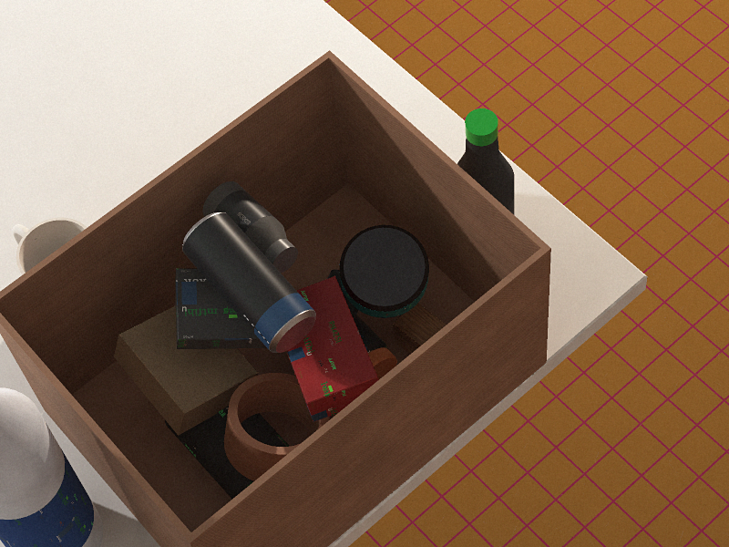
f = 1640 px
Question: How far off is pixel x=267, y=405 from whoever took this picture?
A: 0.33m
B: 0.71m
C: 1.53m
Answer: C

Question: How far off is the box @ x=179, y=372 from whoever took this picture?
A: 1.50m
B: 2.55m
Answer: A

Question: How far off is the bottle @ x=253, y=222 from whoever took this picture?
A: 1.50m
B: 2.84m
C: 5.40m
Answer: A

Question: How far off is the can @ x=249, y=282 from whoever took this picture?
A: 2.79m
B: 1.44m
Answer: B

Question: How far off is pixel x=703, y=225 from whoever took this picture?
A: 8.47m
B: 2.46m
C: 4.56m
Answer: B

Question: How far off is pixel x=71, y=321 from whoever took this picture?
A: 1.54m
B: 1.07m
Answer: A

